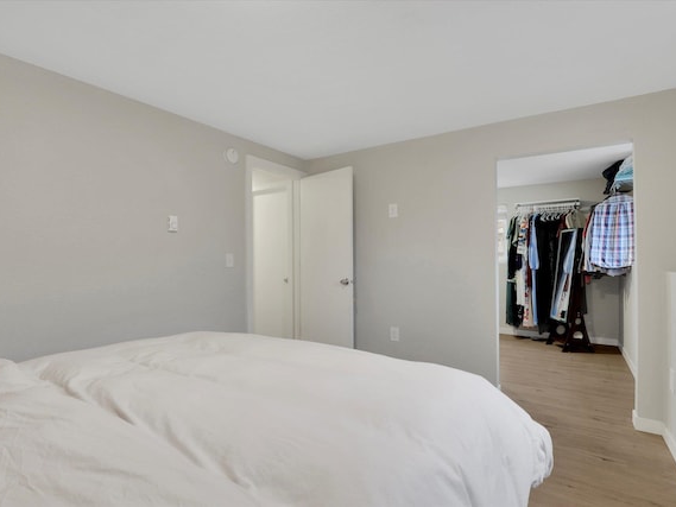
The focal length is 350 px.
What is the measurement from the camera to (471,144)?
2.84m

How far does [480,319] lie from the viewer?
2804 millimetres

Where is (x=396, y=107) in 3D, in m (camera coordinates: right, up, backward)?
(0.40, 1.00, -2.43)

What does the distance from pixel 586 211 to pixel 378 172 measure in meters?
3.09

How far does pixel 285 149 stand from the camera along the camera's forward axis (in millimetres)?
3338

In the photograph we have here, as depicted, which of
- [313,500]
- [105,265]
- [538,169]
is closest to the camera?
[313,500]

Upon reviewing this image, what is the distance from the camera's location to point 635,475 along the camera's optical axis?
184 cm

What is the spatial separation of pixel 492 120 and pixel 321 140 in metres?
1.37

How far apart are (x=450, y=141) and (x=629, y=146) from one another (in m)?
1.73

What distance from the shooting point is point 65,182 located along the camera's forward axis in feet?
6.33

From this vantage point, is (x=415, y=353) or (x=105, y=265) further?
(x=415, y=353)

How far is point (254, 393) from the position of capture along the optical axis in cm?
103

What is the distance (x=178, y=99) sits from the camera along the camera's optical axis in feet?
7.39

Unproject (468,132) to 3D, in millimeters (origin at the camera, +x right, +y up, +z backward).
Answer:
(1041, 968, -2850)

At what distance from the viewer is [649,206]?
223cm

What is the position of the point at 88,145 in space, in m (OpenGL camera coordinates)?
(-1.46, 0.63, -2.03)

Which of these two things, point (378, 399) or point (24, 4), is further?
point (24, 4)

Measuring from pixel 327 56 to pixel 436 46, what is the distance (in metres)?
0.54

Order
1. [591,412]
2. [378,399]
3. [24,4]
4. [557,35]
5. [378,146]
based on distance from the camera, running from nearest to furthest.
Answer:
[378,399]
[24,4]
[557,35]
[591,412]
[378,146]

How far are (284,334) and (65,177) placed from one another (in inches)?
96.0

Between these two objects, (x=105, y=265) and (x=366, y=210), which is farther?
(x=366, y=210)

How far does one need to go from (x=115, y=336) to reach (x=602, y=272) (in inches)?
177

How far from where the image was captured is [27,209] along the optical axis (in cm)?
179
